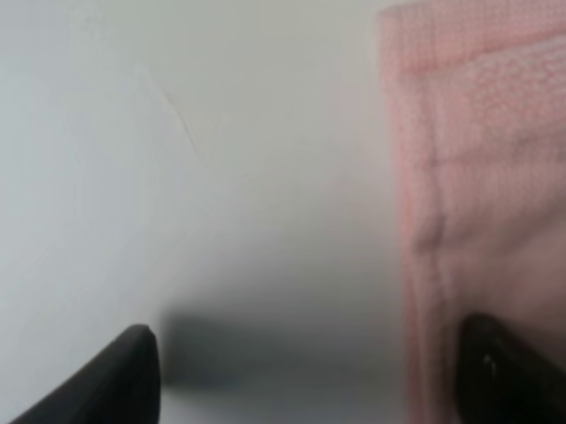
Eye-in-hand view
Now find how far the pale pink terry-cloth towel at pixel (486, 177) is from the surface at (24, 112). Use a full sentence.
From the surface at (24, 112) to the pale pink terry-cloth towel at pixel (486, 177) it is 3.5 inches.

Say how far the surface at (487, 256) is from the surface at (109, 208). Use a full sentence.
distance from the surface at (487, 256) to the surface at (109, 208) is roughly 2.9 inches

What's the depth to the pale pink terry-cloth towel at pixel (486, 177)? Use a full sentence.
The pale pink terry-cloth towel at pixel (486, 177) is at a depth of 3.9 inches.

What's the straight distance from the surface at (202, 338) over to the surface at (147, 214)? Reply in plain English.
Straight-line distance, the surface at (202, 338) to the surface at (147, 214): 1.1 inches.

